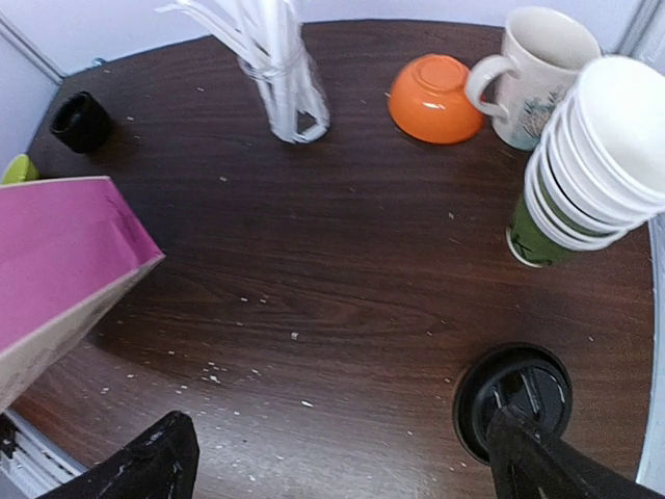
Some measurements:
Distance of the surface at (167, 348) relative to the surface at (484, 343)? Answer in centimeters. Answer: 33.4 cm
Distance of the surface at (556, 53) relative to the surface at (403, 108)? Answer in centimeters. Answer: 17.6 cm
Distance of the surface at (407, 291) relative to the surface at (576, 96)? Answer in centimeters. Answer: 23.2 cm
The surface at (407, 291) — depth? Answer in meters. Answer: 0.331 m
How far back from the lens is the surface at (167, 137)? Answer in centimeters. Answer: 45.1 cm
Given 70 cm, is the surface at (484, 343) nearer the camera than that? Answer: yes
